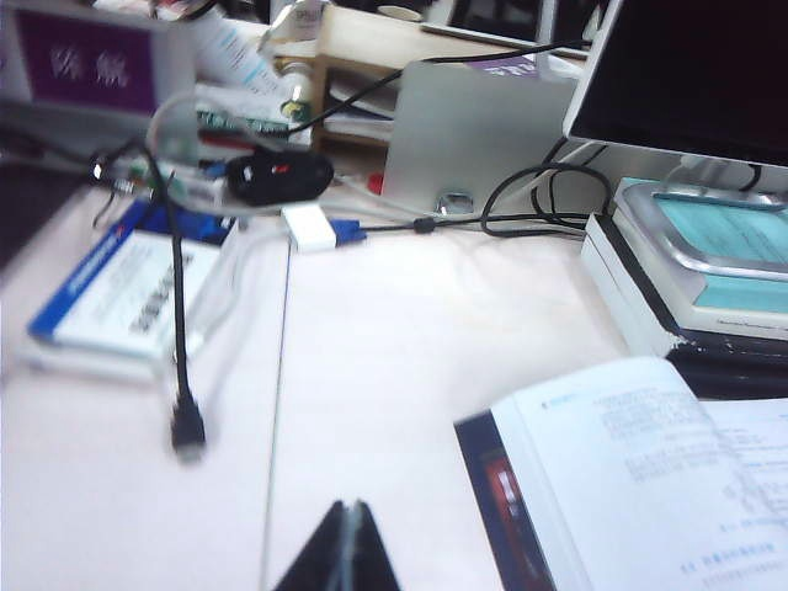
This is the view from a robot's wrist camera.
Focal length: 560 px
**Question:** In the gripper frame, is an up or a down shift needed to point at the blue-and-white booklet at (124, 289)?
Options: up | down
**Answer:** down

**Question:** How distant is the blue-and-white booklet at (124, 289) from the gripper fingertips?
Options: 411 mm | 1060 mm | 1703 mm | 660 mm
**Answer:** 411 mm

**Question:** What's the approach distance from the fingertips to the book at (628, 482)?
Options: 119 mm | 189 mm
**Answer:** 189 mm

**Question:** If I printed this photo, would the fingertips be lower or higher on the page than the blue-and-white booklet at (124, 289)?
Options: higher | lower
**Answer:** lower

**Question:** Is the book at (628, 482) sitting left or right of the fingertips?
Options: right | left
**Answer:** right

